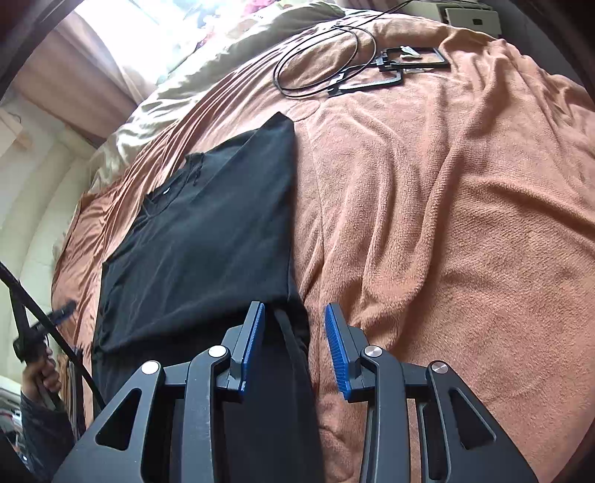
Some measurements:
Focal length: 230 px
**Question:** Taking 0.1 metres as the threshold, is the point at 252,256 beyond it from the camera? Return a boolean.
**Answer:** True

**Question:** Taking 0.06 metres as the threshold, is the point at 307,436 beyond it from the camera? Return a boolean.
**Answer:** True

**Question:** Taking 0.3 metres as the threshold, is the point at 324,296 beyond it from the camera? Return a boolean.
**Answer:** False

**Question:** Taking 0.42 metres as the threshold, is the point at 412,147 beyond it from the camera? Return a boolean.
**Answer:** False

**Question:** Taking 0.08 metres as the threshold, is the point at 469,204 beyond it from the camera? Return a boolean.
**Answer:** True

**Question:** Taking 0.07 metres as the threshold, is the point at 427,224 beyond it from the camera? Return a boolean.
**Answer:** True

